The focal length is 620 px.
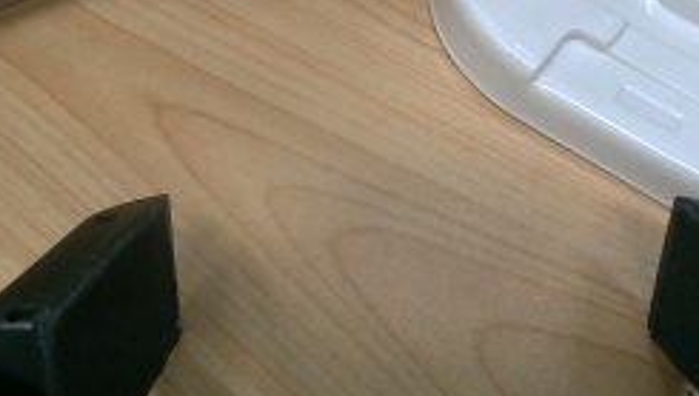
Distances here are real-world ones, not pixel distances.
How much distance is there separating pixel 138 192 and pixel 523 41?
3.03 inches

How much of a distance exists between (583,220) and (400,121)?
0.039m

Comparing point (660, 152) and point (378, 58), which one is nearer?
point (660, 152)

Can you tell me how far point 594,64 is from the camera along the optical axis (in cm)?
11.4

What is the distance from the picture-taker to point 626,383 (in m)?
0.096

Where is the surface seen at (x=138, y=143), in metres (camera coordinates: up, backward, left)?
(0.010, -0.120, 0.041)

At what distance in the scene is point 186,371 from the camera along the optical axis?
0.099 m

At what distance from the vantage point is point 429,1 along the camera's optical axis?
13.6 centimetres

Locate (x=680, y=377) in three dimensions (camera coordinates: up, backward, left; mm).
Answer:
(-28, -97, -52)

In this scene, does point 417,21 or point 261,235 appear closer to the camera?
point 261,235

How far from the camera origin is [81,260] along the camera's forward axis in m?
0.070

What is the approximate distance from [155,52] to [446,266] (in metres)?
0.076

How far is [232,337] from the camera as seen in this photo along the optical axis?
0.101 metres

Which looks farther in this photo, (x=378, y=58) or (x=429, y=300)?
(x=378, y=58)

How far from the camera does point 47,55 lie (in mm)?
132

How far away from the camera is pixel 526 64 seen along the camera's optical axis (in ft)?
0.374

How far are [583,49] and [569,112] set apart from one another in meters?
0.013

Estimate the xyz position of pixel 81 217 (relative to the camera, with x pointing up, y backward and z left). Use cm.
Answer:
(-0.4, -11.2, 4.9)

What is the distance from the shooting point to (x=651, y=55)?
115 mm

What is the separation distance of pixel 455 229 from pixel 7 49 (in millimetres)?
102
